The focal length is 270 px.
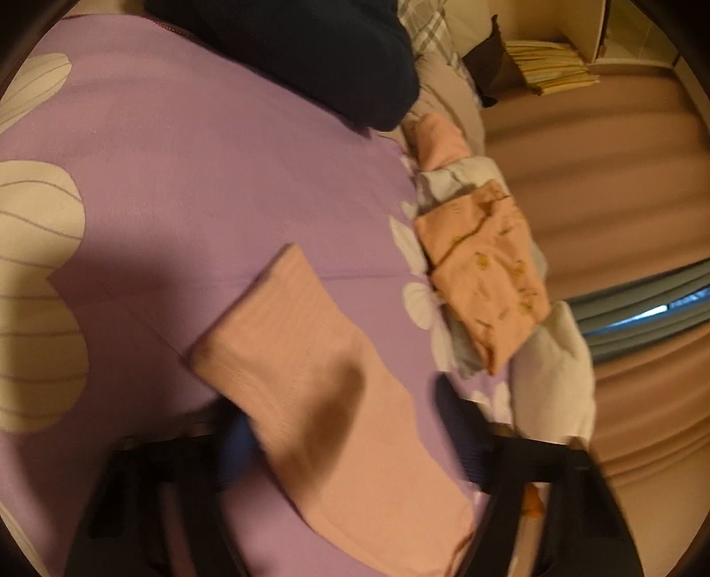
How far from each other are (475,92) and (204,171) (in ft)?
3.365

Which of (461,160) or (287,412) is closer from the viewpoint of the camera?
(287,412)

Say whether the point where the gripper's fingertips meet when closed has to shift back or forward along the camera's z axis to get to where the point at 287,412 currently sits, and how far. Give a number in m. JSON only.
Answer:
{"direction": "back", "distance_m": 0.019}

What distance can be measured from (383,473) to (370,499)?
0.072ft

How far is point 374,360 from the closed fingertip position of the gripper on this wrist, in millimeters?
51

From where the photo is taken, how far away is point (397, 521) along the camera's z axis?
0.511 feet

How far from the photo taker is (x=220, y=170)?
10.8cm

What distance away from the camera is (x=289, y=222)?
0.142 m

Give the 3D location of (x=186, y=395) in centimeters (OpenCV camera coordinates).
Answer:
(-5.8, 3.1, 7.9)

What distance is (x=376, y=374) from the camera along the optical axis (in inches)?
6.95

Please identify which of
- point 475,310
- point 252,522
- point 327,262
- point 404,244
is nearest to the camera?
point 252,522

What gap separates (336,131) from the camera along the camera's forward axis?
216 mm

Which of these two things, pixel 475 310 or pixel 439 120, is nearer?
pixel 475 310

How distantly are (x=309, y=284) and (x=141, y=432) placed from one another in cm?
10.7

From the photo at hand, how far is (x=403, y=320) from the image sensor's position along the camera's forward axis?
0.756ft

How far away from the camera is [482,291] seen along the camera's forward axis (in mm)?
332

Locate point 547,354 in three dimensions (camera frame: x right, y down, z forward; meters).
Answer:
(0.365, 0.094, 0.415)

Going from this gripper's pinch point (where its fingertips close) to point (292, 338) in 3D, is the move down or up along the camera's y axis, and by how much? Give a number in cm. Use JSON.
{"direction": "up", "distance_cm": 1.9}

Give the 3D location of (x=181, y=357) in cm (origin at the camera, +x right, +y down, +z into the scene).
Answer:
(-6.0, 1.9, 8.1)

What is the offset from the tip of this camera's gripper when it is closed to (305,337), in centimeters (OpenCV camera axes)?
(-2.3, -1.8, 0.2)

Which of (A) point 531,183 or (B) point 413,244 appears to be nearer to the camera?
(B) point 413,244

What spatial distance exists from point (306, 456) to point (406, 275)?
7.50 inches

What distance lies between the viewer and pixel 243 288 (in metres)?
0.110

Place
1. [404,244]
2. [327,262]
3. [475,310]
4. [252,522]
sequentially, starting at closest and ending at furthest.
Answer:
1. [252,522]
2. [327,262]
3. [404,244]
4. [475,310]

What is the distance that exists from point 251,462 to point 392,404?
0.118m

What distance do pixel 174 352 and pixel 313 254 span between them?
9.5cm

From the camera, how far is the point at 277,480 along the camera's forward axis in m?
0.097
